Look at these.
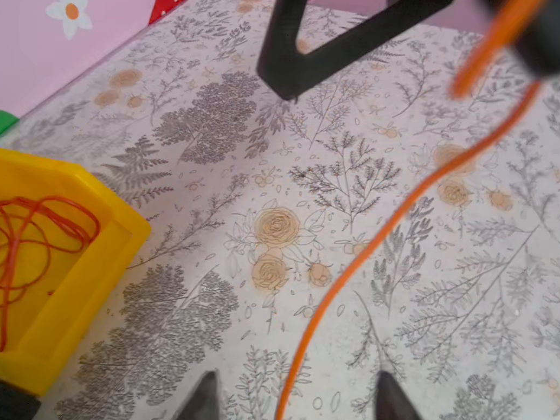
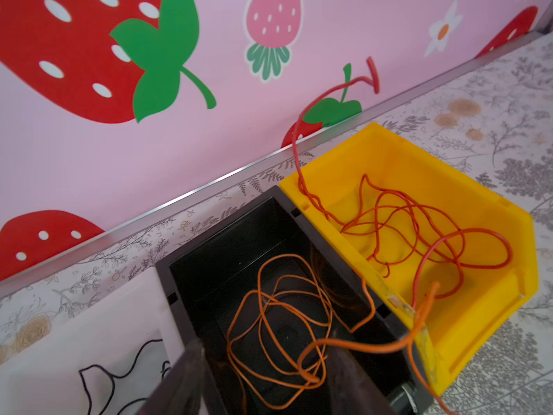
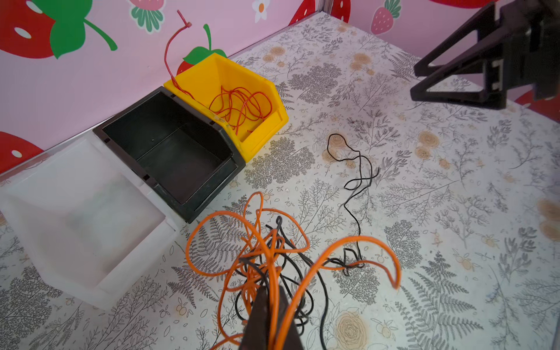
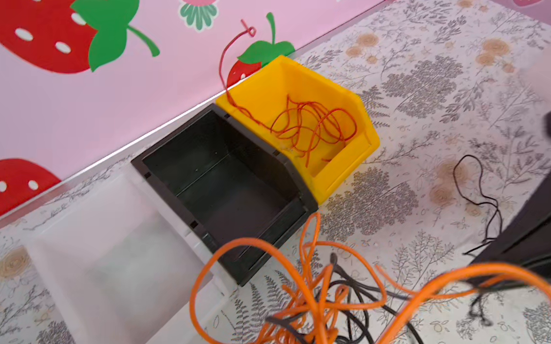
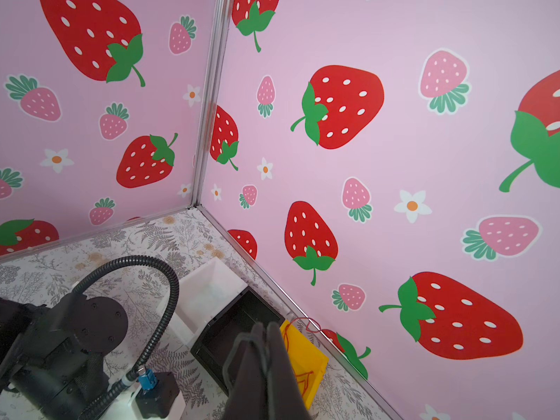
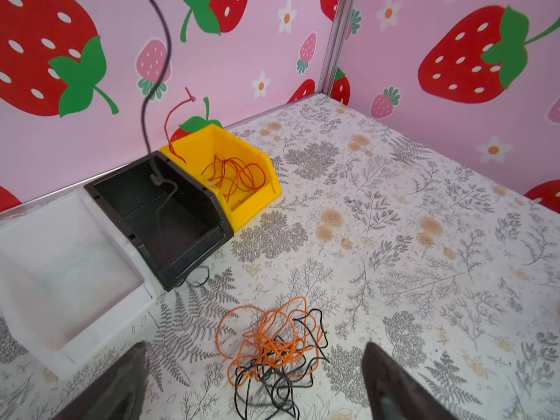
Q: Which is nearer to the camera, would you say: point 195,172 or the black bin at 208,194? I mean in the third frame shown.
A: the black bin at 208,194
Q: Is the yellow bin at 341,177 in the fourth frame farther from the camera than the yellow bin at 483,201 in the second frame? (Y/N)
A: Y
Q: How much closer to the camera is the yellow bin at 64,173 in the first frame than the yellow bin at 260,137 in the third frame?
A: 0.069m
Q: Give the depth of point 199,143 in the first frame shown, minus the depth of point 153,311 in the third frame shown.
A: 0.141m
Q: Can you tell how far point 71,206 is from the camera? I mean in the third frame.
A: 0.292m
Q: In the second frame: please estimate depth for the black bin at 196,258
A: 0.192m
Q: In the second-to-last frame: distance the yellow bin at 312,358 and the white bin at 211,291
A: 0.302m
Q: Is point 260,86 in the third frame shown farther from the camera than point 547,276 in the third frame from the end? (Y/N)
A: Y
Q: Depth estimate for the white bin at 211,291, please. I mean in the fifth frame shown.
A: 0.649m
